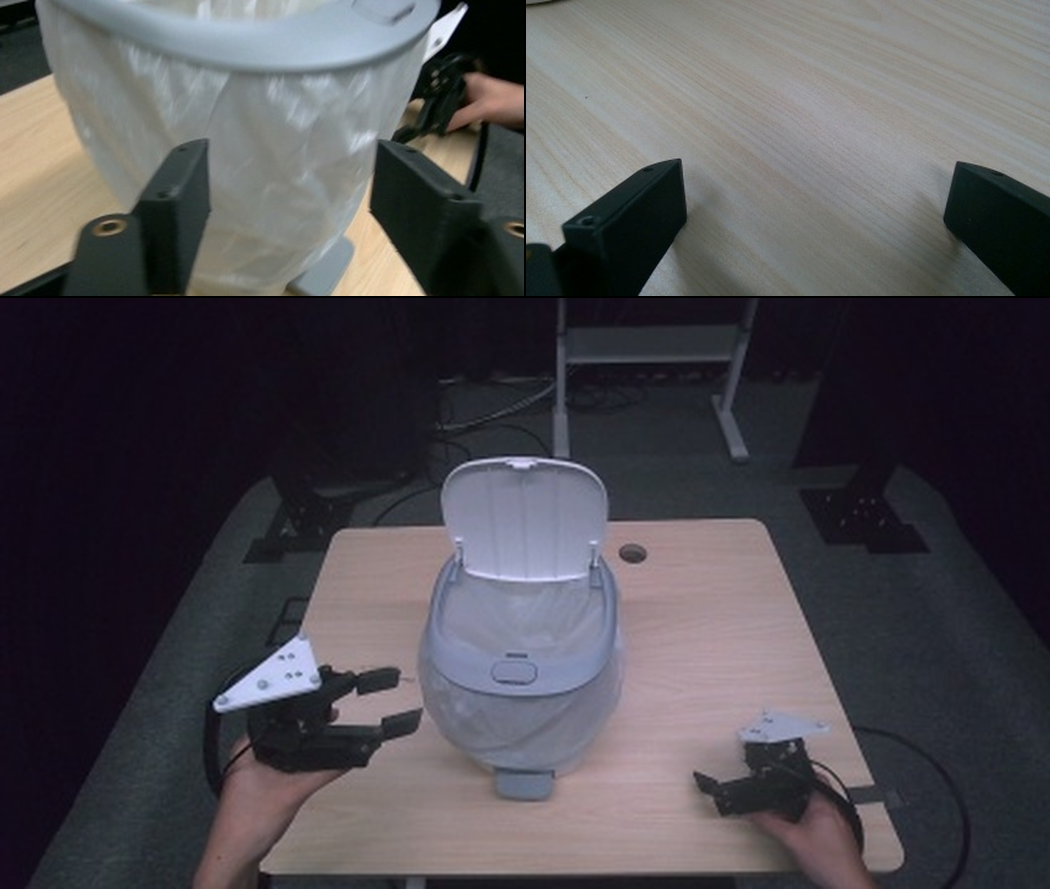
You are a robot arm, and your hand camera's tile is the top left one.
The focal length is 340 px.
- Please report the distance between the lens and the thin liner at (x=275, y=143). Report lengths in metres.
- I'd estimate 0.144 metres.
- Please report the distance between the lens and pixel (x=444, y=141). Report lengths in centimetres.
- Somewhere near 48.0 centimetres.
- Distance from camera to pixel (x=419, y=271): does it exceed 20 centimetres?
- Nope
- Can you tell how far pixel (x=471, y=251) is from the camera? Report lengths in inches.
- It's roughly 2.8 inches from the lens.
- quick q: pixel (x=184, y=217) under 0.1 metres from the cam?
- Yep
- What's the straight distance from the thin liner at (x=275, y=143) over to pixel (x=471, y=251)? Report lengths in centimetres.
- approx 8.5 centimetres
